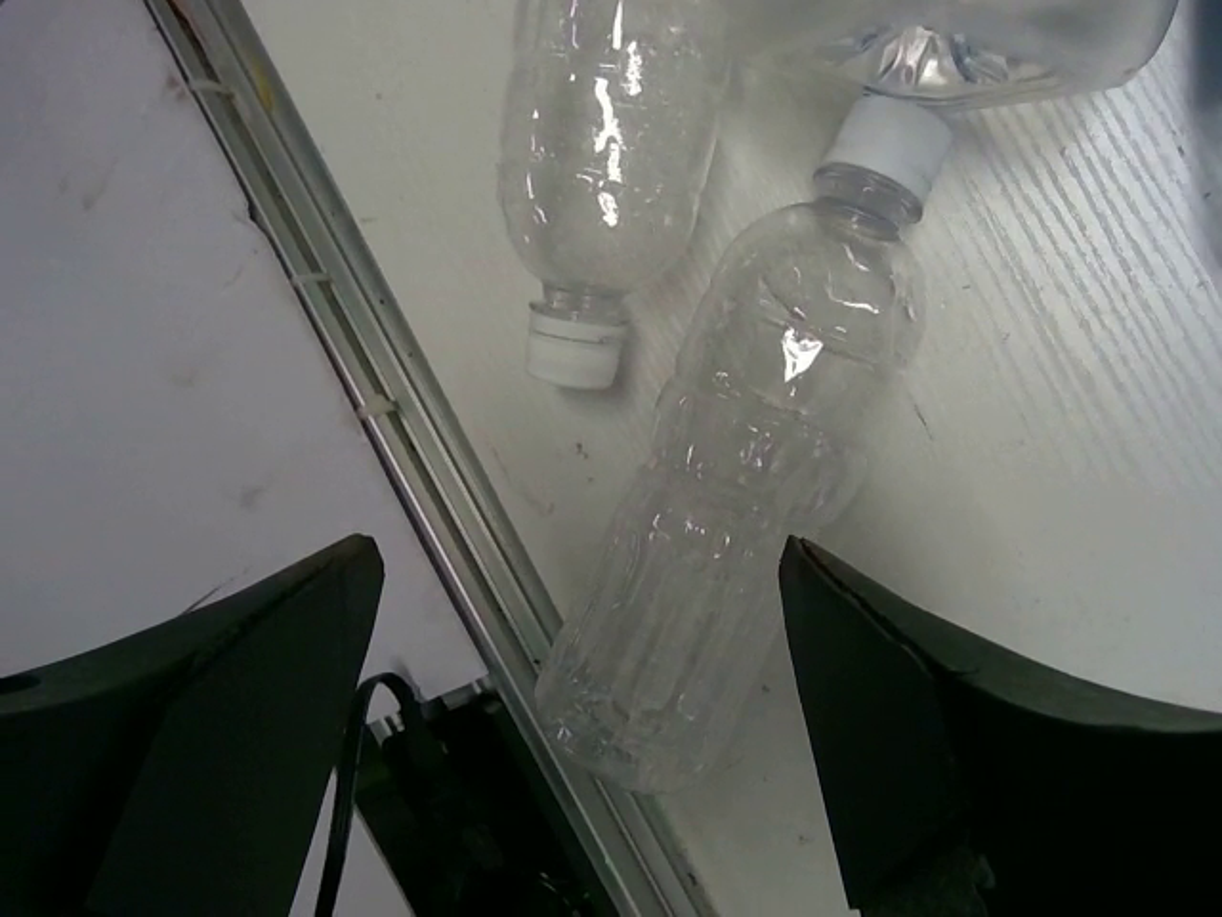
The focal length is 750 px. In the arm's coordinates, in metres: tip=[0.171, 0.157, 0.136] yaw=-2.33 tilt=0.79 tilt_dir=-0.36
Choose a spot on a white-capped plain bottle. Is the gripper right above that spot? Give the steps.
White-capped plain bottle: pixel (808, 319)
Going straight down, the gripper lands at: (680, 488)
Gap right in the picture ≈ 0.030 m
Gap up in the picture ≈ 0.048 m
Picture right, in the arm's axes = (cos(yaw), sin(yaw)) = (cos(-2.33), sin(-2.33)) = (-0.688, -0.725)
Picture up, in the arm's axes = (-sin(yaw), cos(yaw)) = (0.725, -0.688)
Move = gap right · picture right + gap up · picture up = 0.030 · (-0.688, -0.725) + 0.048 · (0.725, -0.688) = (0.014, -0.055) m
Target = tip + move = (0.171, 0.157) + (0.014, -0.055) = (0.185, 0.102) m
Distance to move = √(0.014² + (-0.055)²) = 0.057 m
Lined up (within 0.02 m)? 0.057 ≥ 0.02, so no
